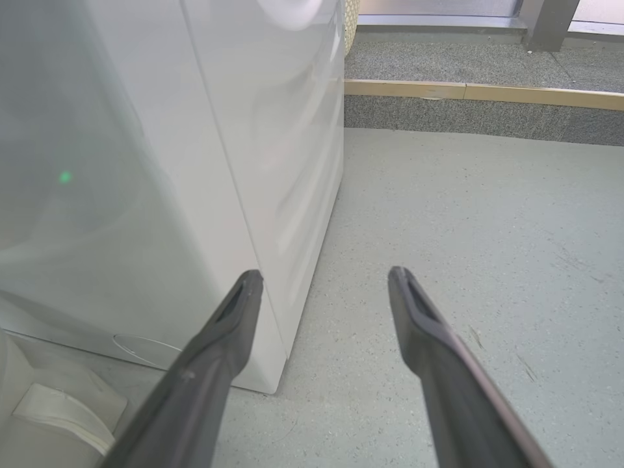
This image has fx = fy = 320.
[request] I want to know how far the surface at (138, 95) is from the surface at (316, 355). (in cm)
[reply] Around 36.9 centimeters.
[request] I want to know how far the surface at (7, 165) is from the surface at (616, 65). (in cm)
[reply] Around 107.2 centimeters.
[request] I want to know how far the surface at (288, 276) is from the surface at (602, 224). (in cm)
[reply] Around 56.4 centimeters.
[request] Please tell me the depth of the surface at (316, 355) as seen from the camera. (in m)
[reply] Roughly 0.415 meters.
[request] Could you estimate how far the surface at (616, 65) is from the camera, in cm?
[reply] About 68.8 centimeters.
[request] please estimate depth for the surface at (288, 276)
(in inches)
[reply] 14.0 inches from the camera.
